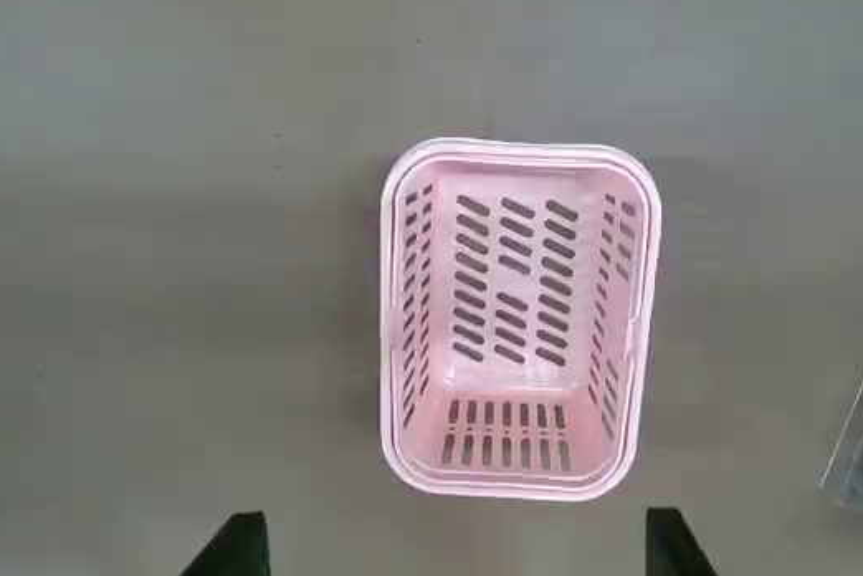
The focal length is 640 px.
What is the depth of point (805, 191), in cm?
59.6
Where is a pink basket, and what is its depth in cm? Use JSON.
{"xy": [519, 247], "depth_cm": 61.4}
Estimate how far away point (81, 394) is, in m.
0.661
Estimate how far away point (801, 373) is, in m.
0.641
